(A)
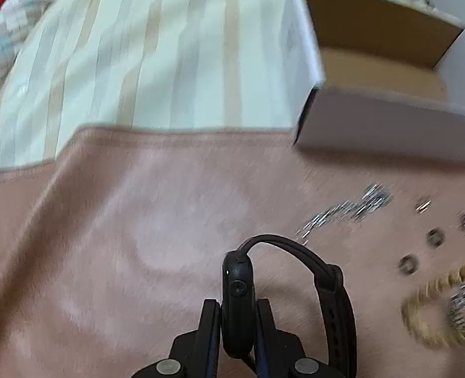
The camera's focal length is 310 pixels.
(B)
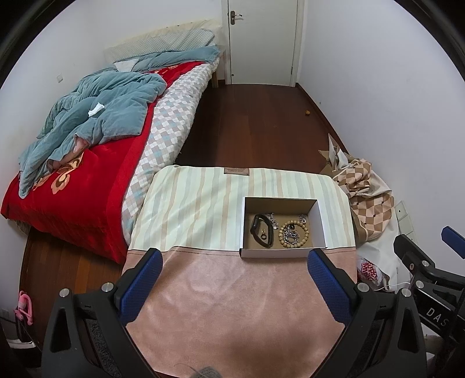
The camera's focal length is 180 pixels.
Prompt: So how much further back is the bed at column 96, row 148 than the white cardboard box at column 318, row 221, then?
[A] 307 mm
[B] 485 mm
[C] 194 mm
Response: [C] 194 mm

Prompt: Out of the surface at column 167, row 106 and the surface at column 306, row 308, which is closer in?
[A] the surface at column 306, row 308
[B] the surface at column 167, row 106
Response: [A] the surface at column 306, row 308

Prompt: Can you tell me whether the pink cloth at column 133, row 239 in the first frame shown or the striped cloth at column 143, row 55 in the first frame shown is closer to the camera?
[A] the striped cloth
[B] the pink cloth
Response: [B] the pink cloth

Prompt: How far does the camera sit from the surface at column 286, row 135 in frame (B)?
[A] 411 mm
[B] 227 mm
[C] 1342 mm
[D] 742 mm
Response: [C] 1342 mm

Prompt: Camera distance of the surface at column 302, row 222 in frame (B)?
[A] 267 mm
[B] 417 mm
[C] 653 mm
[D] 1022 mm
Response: [B] 417 mm

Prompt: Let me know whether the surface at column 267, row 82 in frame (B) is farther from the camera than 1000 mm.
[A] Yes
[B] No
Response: [A] Yes

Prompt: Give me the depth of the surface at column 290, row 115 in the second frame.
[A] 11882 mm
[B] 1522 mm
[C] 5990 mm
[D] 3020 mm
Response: [B] 1522 mm

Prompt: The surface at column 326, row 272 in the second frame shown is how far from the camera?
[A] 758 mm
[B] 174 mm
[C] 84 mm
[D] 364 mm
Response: [C] 84 mm

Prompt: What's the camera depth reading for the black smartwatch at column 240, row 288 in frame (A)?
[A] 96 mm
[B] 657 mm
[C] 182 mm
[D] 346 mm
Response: [A] 96 mm

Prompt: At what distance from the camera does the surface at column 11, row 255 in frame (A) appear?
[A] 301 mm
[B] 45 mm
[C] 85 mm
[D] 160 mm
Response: [D] 160 mm

